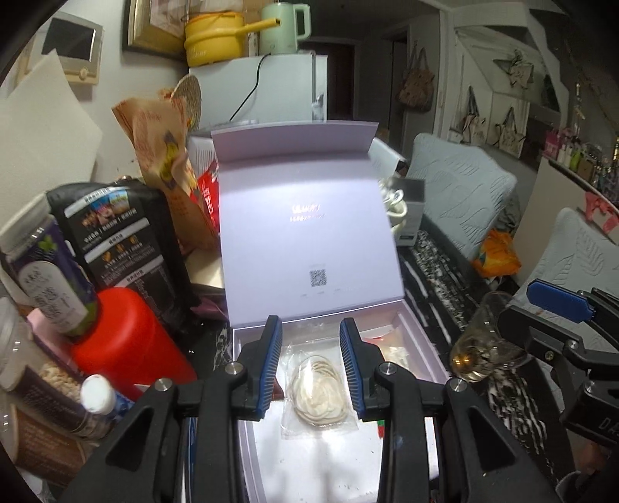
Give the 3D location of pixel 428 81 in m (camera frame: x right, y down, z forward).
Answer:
(1.009, -1.522, 1.375)

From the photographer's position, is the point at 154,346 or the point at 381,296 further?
the point at 381,296

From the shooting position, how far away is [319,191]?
1.005 ft

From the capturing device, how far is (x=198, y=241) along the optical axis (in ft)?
1.001

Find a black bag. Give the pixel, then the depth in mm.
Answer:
(120, 236), 195 mm

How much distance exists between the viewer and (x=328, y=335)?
0.990 ft

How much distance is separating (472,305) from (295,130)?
0.410m

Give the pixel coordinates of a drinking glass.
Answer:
(481, 343)

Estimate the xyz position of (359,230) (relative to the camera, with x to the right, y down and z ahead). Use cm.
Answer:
(6.6, -4.1, 30.3)

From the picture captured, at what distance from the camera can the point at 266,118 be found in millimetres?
755

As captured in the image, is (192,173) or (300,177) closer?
(192,173)

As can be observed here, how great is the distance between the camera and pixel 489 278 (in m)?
1.233

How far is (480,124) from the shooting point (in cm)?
137.3

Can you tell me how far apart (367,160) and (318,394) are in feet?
1.057

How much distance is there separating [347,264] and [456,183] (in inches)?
22.21

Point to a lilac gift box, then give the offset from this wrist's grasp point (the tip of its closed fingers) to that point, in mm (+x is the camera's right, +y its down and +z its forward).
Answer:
(419, 340), offset (139, 63, 131)

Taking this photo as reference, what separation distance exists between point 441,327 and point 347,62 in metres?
3.892

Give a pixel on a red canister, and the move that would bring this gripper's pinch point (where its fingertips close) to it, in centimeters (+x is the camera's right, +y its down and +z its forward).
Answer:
(127, 340), offset (-14.6, 2.9, 1.3)

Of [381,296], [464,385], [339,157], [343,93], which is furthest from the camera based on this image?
[343,93]

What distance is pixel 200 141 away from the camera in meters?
0.377

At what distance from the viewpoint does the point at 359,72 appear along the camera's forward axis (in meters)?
2.678
